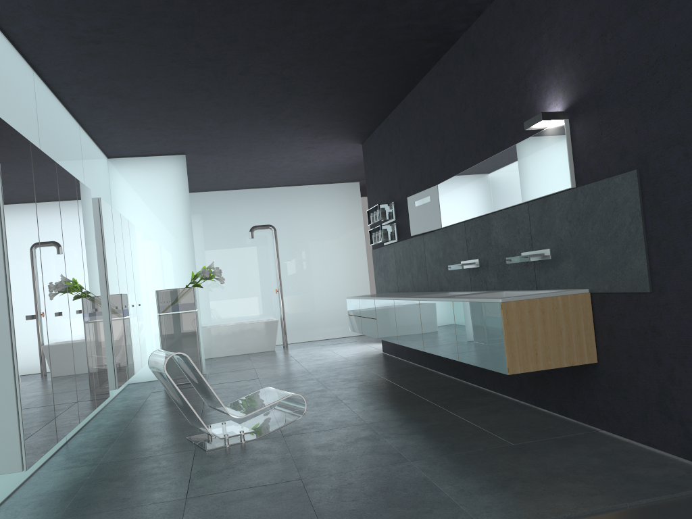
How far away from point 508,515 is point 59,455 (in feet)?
13.7

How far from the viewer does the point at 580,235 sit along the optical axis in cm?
456

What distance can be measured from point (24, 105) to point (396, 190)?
5.13m

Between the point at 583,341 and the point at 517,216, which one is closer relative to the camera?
the point at 583,341

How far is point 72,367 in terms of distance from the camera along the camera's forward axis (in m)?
4.96

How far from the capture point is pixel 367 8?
5469mm

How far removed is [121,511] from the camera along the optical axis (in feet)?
12.5

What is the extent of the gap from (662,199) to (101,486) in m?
4.33

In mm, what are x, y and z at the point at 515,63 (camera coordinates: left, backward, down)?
(-1502, -5295, -1845)

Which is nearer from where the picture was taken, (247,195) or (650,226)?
(650,226)

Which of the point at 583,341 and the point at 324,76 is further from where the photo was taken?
the point at 324,76

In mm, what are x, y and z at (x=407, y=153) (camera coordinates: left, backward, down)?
(-861, -8439, -1683)

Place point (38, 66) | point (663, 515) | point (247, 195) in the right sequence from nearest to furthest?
point (663, 515)
point (38, 66)
point (247, 195)

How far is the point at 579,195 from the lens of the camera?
4525 millimetres

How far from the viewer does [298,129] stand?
30.8 ft

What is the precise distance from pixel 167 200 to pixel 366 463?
7142mm

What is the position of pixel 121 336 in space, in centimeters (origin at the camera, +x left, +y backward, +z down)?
(277, -738, 78)

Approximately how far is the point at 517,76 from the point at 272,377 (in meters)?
5.69

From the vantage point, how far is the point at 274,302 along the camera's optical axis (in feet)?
46.8

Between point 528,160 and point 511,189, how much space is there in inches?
15.8

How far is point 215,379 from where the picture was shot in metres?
9.48

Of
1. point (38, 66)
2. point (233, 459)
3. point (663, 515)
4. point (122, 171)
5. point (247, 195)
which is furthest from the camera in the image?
point (247, 195)

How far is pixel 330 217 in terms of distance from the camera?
14621 mm
